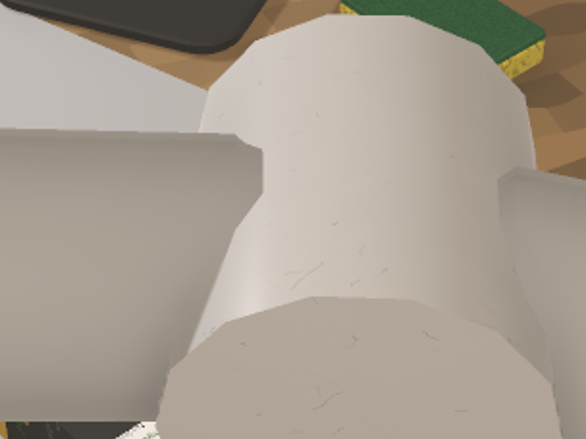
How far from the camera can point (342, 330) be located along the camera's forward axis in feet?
1.104

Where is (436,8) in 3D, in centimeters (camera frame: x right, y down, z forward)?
(8.7, -12.8, 98.6)

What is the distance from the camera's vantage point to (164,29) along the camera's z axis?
3.255 feet

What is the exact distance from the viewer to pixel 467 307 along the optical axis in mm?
335

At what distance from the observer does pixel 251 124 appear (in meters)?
0.382

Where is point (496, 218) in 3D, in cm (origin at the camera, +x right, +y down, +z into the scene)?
(4.5, 0.0, 36.1)

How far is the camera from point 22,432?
0.746m

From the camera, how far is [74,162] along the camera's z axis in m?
0.360

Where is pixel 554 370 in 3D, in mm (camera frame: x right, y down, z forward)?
(56, 33, 355)

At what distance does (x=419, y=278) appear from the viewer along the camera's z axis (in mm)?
335

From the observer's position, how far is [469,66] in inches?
15.57

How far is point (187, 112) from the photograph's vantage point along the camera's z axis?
95.0 cm
